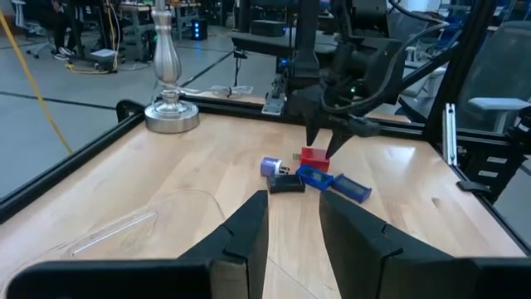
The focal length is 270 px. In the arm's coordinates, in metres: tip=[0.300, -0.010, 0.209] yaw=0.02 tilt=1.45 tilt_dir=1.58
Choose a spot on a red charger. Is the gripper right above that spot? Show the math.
Red charger: pixel (315, 158)
Spot straight below the gripper: below the image
Error right in the image: about 0.097 m
Error up in the image: about 0.369 m
Image right, in the arm's axes = (cos(yaw), sin(yaw)) = (cos(0.02), sin(0.02)) = (1.000, 0.020)
Image up, in the arm's axes = (-sin(yaw), cos(yaw)) = (-0.020, 1.000)
Move = error right * image right + error up * image up = 0.097 * (1.000, 0.020) + 0.369 * (-0.020, 1.000) = (0.090, 0.371) m
Target = tip + move = (0.300, -0.010) + (0.090, 0.371) = (0.390, 0.361) m
Length of the move = sqrt(0.090^2 + 0.371^2) = 0.382 m
Lined up (within 0.02 m)? 0.382 >= 0.02, so no
